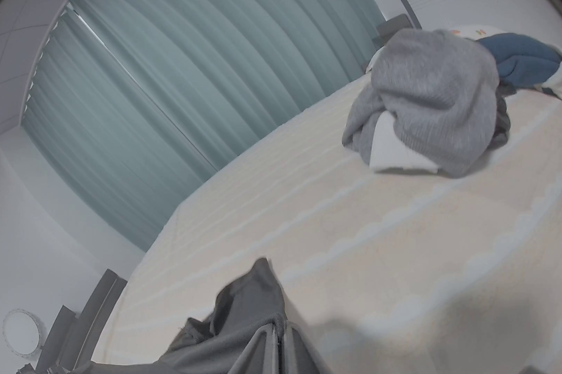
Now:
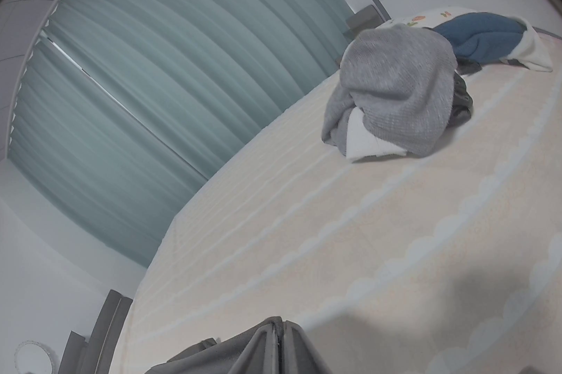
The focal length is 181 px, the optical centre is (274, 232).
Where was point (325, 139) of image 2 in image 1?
[345, 143]
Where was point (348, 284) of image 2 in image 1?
[357, 316]
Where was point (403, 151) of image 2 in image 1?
[435, 167]
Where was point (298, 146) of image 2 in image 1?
[315, 148]
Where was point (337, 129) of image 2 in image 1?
[360, 133]
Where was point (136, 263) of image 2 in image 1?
[136, 246]
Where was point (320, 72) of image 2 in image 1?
[344, 77]
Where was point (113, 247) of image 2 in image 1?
[115, 227]
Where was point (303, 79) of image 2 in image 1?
[327, 82]
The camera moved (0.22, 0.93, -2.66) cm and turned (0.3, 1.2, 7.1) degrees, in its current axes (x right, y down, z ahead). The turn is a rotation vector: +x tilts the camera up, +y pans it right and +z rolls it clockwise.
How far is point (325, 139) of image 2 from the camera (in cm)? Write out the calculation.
In image 1: (345, 143)
Lens distortion: too large to triangulate
Depth ≈ 31.8 cm
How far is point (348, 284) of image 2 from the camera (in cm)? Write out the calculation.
In image 1: (357, 316)
Lens distortion: too large to triangulate
Depth ≈ 14.5 cm
